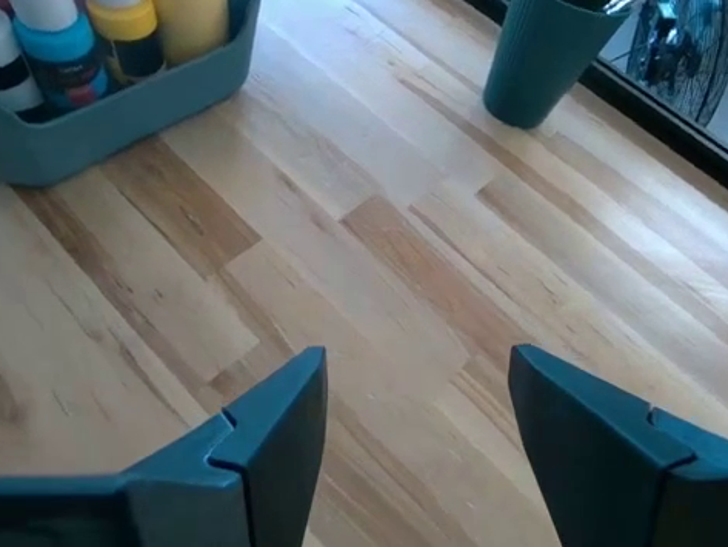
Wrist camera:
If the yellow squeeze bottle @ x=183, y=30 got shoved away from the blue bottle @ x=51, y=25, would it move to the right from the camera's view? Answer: yes
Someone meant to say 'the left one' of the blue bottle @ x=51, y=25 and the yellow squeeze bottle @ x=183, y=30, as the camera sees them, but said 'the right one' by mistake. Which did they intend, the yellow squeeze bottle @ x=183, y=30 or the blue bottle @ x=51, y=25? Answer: the blue bottle
